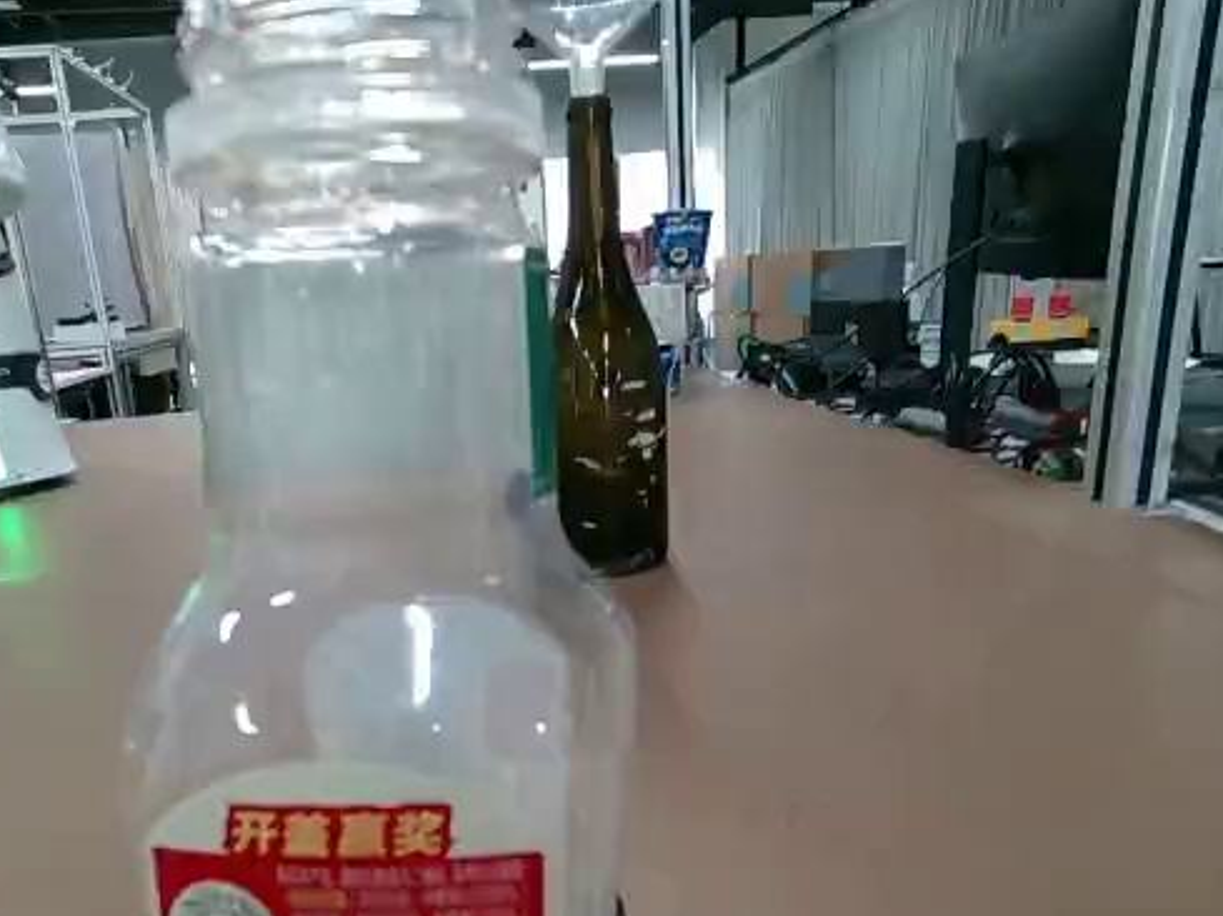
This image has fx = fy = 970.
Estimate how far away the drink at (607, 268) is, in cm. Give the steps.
Physical size: about 29.4 cm
Edges: (602, 95), (616, 573)
Size in the image = sqrt((616 - 602)^2 + (573 - 95)^2) = 478 px
Distance from the camera = focal length * physical size / size in the image = 970 * 29.4 / 478 = 59.7 cm
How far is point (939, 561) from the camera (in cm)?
62.0
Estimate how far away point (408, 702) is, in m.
0.097
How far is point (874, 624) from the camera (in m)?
0.526
